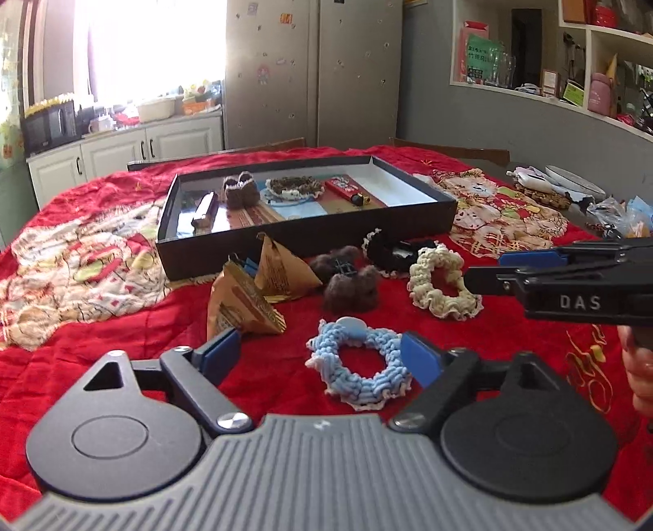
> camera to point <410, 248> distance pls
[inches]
11.2 in.
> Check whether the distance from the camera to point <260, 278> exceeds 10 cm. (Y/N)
Y.
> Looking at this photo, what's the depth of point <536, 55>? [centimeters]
160.8 cm.
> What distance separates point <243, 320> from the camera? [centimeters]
18.8 cm.
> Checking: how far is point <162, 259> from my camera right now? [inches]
9.4 in.
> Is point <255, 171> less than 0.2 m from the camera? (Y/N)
N.
